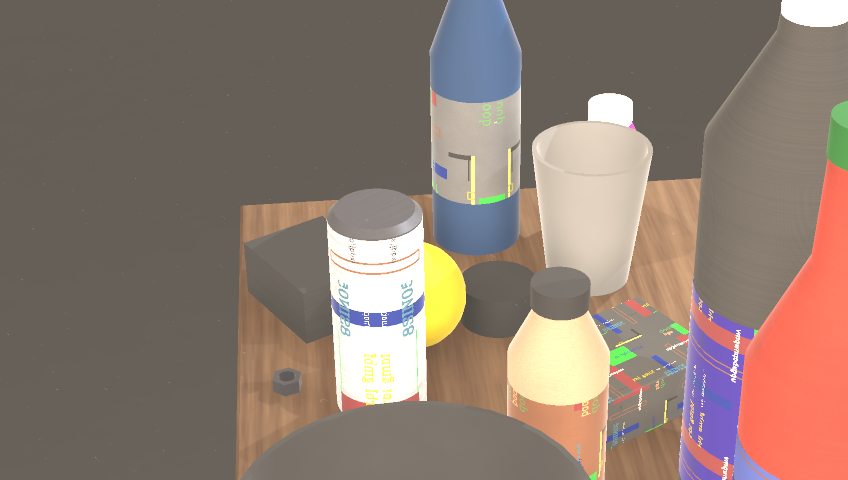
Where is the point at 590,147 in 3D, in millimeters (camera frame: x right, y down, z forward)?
(110, -61, 1075)

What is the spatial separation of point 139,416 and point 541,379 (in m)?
1.603

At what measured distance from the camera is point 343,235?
0.883 metres

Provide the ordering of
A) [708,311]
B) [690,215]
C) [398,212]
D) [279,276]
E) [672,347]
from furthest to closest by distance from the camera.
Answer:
[690,215]
[279,276]
[672,347]
[398,212]
[708,311]

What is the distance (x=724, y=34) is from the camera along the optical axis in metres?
3.455

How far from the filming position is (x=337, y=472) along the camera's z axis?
0.815 m

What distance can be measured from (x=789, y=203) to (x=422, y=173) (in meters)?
2.246

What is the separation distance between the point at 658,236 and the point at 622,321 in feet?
0.546

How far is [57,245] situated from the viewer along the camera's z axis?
9.048ft

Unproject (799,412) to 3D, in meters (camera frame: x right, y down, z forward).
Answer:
(0.149, 0.068, 0.646)

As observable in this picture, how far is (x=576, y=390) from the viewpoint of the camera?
2.690ft

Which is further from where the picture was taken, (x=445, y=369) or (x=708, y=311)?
(x=445, y=369)

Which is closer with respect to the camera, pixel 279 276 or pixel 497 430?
pixel 497 430

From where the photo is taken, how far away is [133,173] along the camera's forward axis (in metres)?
2.973

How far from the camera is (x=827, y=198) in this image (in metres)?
0.627

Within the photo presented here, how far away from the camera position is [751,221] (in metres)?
0.727

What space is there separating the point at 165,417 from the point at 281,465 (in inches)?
62.45
